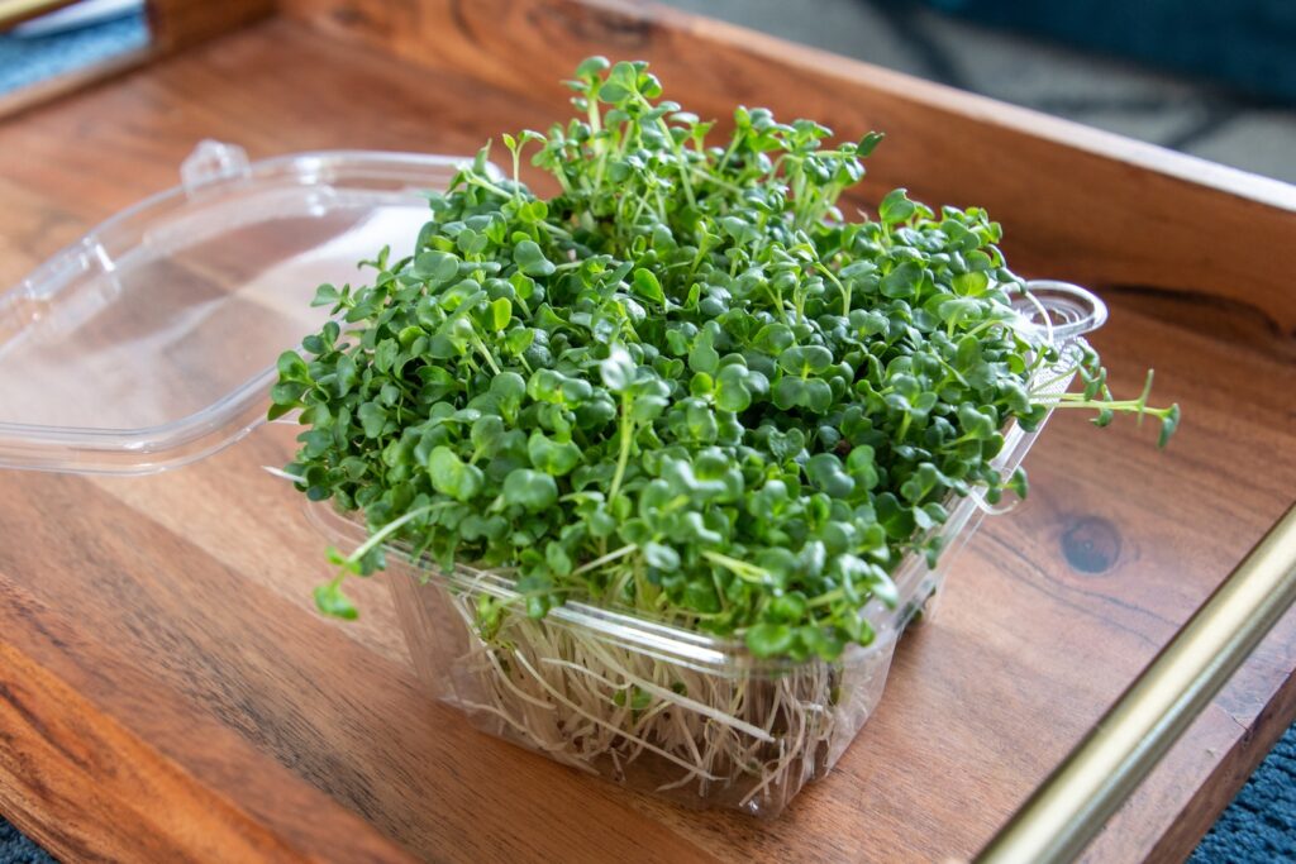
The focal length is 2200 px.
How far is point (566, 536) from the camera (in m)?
0.347
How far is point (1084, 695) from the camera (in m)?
0.408
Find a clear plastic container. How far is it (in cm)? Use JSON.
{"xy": [676, 669], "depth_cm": 36.5}
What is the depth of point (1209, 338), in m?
0.488
